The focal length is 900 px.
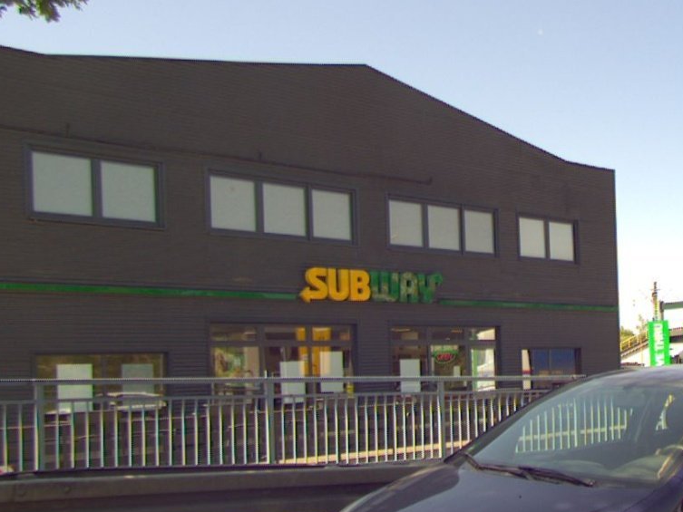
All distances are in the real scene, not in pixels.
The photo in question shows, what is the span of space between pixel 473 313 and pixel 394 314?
8.12ft

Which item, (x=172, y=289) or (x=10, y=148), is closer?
(x=10, y=148)

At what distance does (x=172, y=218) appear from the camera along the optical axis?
17.8 metres

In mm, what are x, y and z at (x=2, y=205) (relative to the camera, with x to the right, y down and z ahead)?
(-5569, -768, 16098)

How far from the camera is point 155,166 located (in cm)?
1777

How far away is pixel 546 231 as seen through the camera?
79.2 ft

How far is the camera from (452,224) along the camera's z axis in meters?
22.1

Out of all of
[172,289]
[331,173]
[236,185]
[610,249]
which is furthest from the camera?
[610,249]

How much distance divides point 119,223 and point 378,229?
19.5 ft

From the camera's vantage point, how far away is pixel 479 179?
2262cm

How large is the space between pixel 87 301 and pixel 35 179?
2.15 metres

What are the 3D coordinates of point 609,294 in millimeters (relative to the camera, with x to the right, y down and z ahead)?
(7759, 1028, 25286)

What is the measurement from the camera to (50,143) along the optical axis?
54.8ft

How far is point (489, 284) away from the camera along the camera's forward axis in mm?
22432

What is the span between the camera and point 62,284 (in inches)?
644

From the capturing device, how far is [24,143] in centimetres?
1642

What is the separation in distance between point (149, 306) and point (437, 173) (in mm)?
7911

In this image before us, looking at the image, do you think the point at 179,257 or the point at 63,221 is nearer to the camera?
the point at 63,221

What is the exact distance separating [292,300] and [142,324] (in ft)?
10.6

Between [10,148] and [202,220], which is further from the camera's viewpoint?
[202,220]

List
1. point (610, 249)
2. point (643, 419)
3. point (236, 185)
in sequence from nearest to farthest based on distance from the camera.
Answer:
point (643, 419), point (236, 185), point (610, 249)

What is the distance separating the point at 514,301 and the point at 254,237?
24.9 feet

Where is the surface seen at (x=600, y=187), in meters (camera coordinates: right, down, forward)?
(7.46, -1.95, 25.53)
